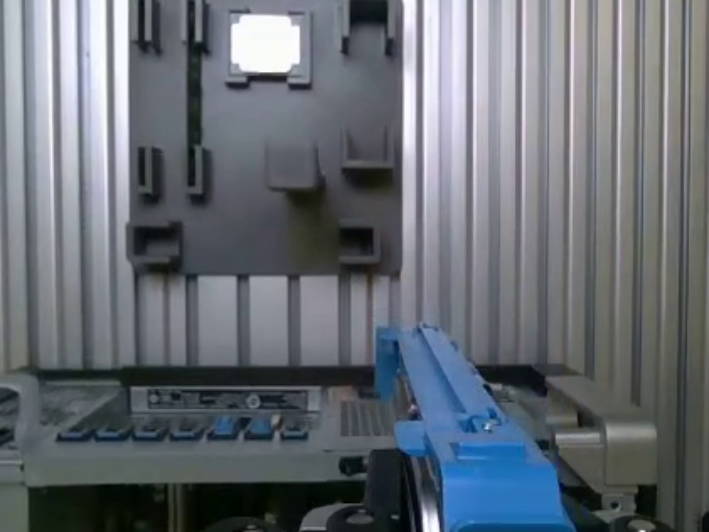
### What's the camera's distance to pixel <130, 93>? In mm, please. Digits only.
506

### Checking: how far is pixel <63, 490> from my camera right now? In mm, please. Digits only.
396

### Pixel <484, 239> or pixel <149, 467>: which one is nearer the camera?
pixel <149, 467>

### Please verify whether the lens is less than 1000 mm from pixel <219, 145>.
yes

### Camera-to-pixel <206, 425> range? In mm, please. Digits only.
393

